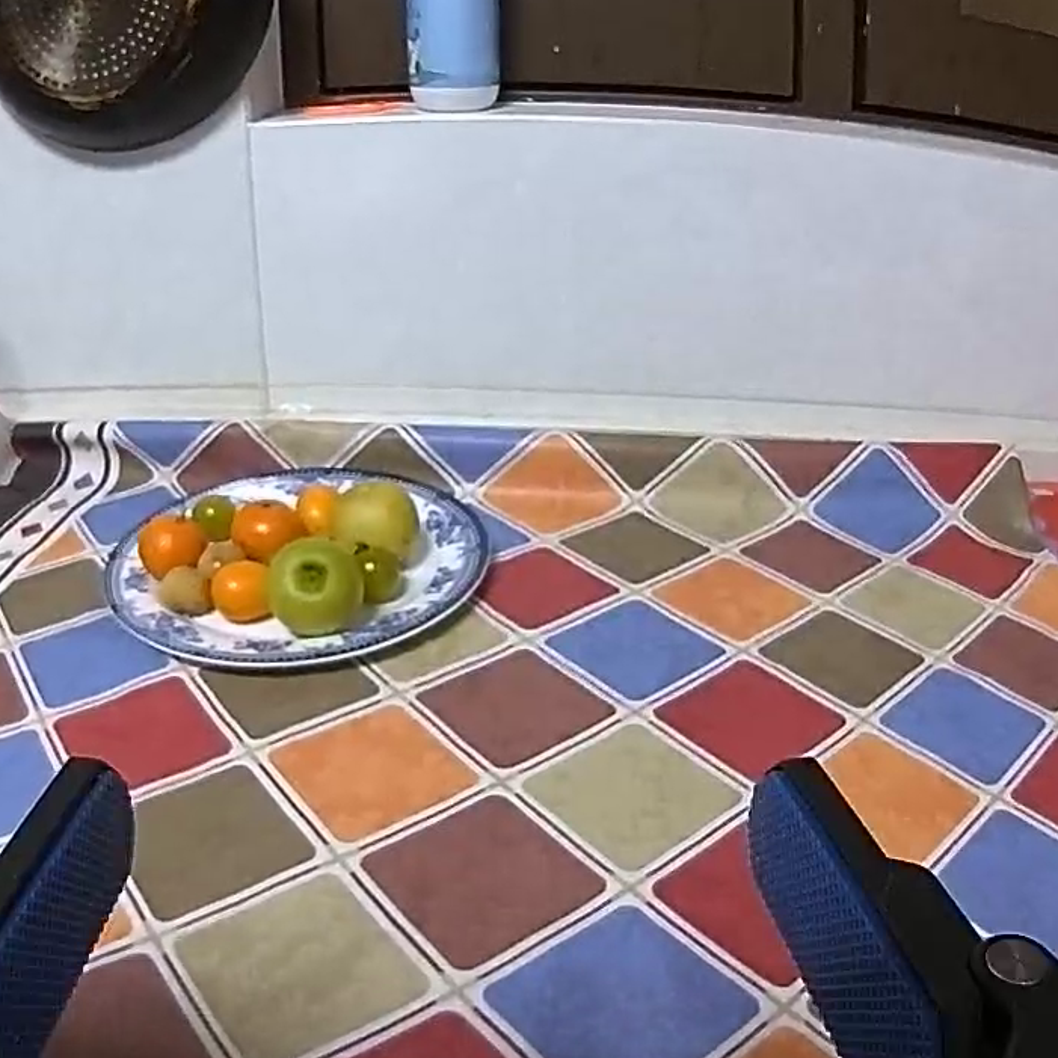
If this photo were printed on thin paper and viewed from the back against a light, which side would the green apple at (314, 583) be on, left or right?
Right

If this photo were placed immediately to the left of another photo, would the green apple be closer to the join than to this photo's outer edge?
No

